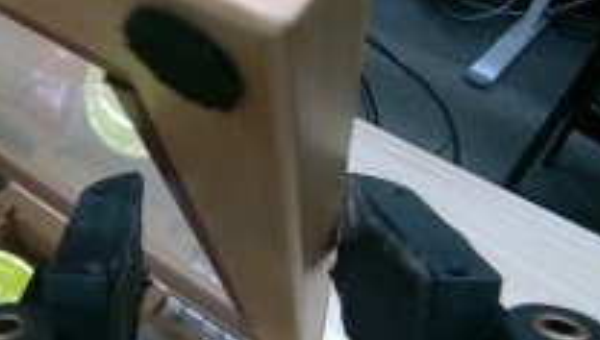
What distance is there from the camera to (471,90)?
1.745m

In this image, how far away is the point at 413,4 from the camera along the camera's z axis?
2.022 metres

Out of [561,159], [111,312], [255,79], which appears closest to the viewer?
[255,79]

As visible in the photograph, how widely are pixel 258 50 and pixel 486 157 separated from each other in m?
1.567

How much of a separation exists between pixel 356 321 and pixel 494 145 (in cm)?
156.8

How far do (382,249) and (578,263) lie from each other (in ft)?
1.292

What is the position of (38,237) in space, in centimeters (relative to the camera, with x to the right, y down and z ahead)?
(-11.8, 3.1, 26.8)

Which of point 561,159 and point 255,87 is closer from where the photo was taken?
point 255,87

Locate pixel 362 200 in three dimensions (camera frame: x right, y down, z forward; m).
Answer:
(0.009, 0.005, 0.096)

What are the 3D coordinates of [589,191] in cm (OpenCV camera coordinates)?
(63.7, 5.0, 154.1)

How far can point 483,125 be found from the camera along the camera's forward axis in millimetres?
1644

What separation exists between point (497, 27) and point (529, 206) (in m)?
1.668

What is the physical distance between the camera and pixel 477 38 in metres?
1.940

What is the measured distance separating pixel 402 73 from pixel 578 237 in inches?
51.70

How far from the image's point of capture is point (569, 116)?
1.081 m

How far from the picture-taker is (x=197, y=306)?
0.246m

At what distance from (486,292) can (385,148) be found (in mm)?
408

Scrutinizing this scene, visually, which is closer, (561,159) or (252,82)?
(252,82)

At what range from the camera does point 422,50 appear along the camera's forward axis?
6.033 ft

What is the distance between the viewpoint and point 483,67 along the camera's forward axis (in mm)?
1769

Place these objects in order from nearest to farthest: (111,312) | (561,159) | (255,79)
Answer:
1. (255,79)
2. (111,312)
3. (561,159)

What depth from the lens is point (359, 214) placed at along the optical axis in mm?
93
